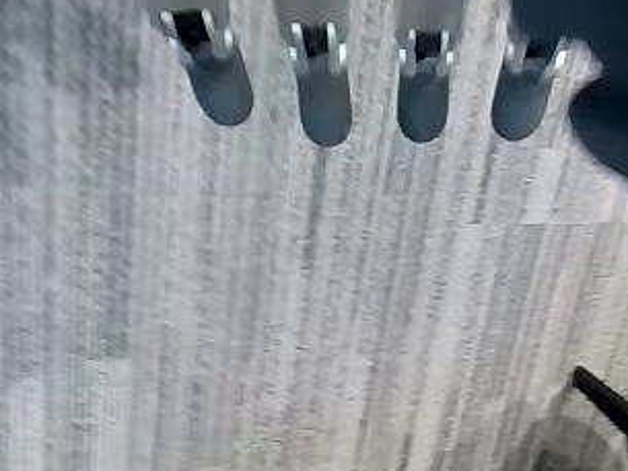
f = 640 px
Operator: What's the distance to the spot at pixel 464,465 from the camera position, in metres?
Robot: About 0.659m
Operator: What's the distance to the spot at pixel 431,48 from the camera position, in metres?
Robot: About 0.156m
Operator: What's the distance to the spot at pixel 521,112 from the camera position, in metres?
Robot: About 0.171m
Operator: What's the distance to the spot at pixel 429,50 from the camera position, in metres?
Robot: About 0.157m
